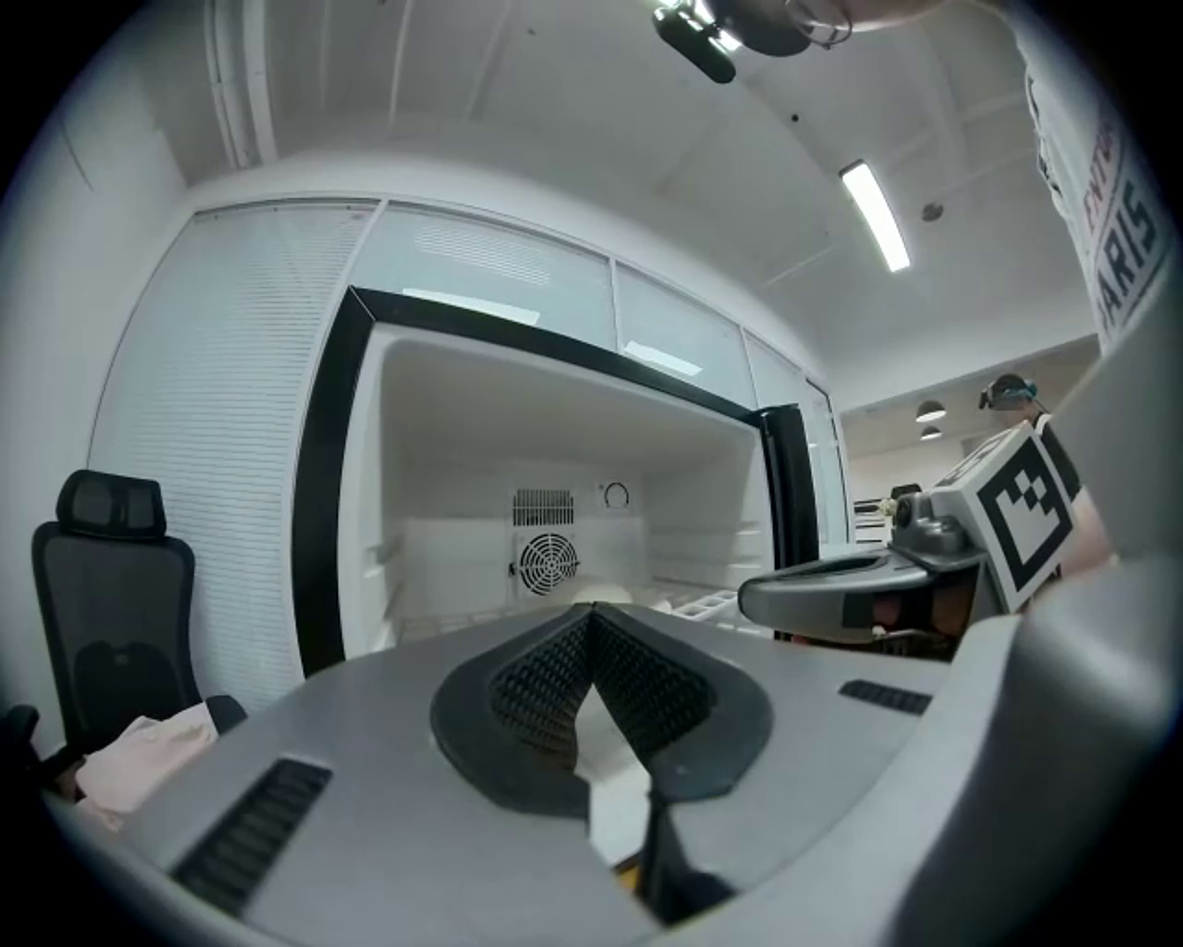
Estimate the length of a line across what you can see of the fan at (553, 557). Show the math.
Physical size ~ 7.4 cm
Endpoints: (522, 578), (571, 546)
Apparent size = sqrt((571 - 522)**2 + (578 - 546)**2) = 59 px
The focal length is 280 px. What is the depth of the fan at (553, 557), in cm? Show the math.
Depth = focal length * physical size / apparent size = 280 * 7.4 / 59 = 35.1 cm
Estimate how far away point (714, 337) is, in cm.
148.3
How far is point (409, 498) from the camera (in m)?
0.266
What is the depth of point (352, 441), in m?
0.096
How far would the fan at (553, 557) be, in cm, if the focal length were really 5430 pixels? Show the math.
Depth = focal length * physical size / apparent size = 5430 * 7.4 / 59 = 681.1 cm
